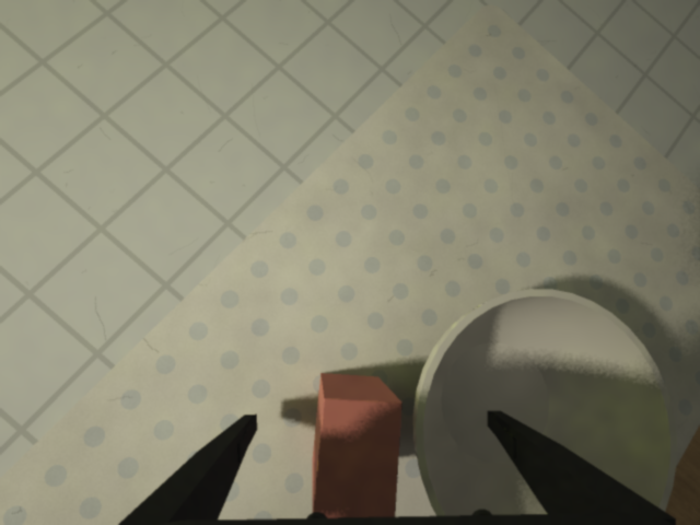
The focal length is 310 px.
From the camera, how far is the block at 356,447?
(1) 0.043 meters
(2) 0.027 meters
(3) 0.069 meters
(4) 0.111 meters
4
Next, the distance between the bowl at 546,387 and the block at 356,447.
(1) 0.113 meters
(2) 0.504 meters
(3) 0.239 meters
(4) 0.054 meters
1
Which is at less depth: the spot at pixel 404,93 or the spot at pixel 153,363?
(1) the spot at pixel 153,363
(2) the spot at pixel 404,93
1
